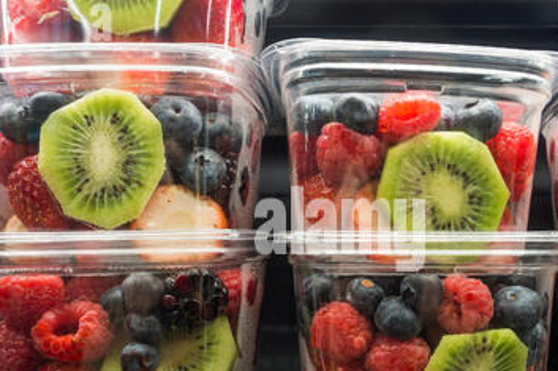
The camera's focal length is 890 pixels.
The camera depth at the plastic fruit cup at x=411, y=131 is 31.5 cm.
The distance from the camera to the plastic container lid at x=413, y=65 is 33.0 cm.
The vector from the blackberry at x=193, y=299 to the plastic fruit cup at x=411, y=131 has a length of 9.6 cm.
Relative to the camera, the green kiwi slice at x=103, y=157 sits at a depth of 31.4 cm.
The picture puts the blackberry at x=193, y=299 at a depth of 30.9 cm.
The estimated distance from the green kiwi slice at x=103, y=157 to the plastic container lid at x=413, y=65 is 11.7 cm.
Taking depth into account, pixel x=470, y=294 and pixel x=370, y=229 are 4.3 cm apart.
